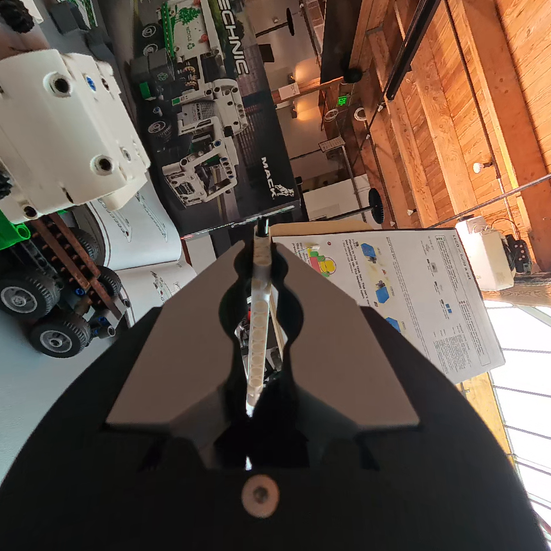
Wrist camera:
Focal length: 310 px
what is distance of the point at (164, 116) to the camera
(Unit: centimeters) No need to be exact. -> approx. 43 centimeters
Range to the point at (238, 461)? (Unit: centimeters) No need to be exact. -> approx. 8 centimeters
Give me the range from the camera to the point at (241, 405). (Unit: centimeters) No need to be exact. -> approx. 8 centimeters
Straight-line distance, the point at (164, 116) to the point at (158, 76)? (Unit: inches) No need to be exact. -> approx. 2 inches
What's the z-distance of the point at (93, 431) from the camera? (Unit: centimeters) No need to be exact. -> approx. 6 centimeters
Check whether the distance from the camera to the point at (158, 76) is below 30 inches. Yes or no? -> yes
